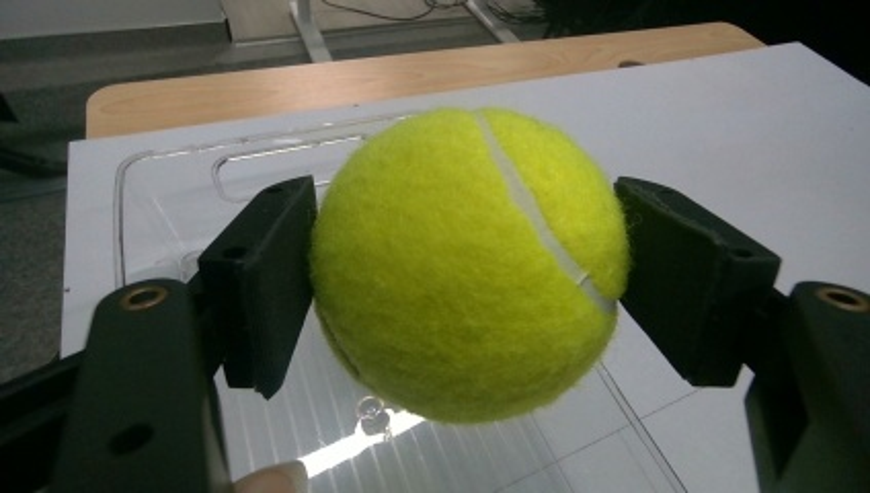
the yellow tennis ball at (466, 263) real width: 0.067 m
